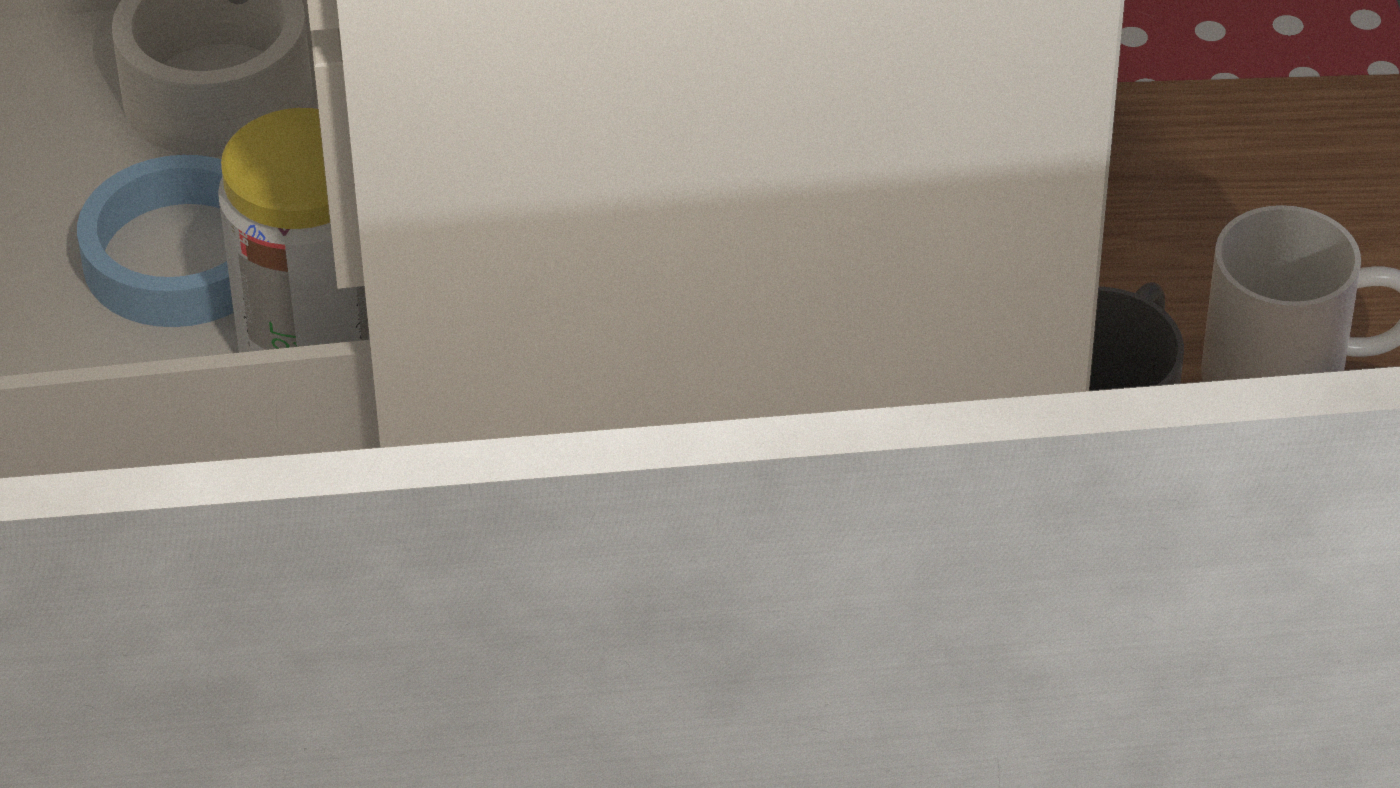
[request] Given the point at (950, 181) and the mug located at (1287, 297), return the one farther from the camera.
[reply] mug located at (1287, 297)
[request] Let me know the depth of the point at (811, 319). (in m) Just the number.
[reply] 1.68
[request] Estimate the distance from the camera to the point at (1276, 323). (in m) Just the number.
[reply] 1.97
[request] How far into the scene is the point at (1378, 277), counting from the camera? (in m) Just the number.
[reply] 1.99
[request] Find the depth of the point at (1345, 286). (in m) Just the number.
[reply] 1.97
